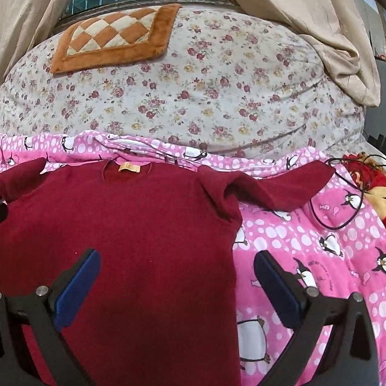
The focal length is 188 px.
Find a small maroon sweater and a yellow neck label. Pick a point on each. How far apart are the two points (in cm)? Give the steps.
Small maroon sweater: pixel (129, 233), depth: about 21.6 cm
Yellow neck label: pixel (129, 167), depth: about 38.6 cm
Gap in the image plane: about 11.4 cm
Depth gap = 38.6 - 21.6 = 17.0 cm
Total distance = sqrt(gap in the image plane^2 + depth gap^2) = sqrt(11.4^2 + 17.0^2) = 20.5 cm
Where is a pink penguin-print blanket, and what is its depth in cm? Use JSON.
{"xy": [321, 233], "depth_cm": 24.0}
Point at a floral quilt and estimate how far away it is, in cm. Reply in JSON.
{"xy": [184, 89], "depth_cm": 43.2}
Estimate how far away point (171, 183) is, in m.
0.323
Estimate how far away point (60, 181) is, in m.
0.332
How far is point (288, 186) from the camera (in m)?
0.305
